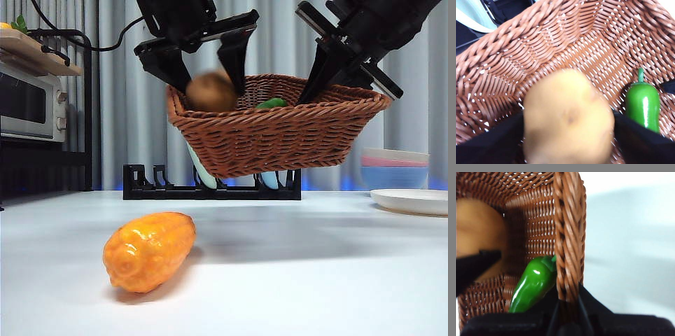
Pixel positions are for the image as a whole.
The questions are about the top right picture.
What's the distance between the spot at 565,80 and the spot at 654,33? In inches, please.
I'd say 5.5 in.
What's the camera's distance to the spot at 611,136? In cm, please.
I'd say 10.3 cm.
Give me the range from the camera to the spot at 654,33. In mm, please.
About 180 mm from the camera.
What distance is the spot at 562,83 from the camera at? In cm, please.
That's 10.2 cm.
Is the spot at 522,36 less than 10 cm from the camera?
no
